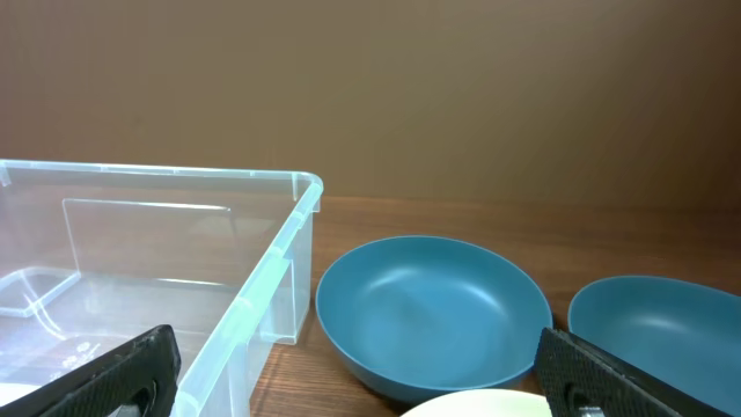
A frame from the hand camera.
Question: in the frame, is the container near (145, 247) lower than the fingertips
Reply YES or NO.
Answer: NO

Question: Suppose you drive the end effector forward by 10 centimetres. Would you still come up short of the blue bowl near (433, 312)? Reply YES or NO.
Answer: YES

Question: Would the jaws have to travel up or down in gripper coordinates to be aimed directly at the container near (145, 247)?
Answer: down

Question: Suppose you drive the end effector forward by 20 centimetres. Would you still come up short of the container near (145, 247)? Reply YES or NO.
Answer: YES

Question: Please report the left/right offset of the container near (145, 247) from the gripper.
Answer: 24.2 centimetres left

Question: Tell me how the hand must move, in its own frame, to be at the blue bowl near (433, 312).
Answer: 6.5 centimetres right / 18.2 centimetres down / 22.9 centimetres forward

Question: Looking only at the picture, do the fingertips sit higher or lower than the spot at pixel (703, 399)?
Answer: higher

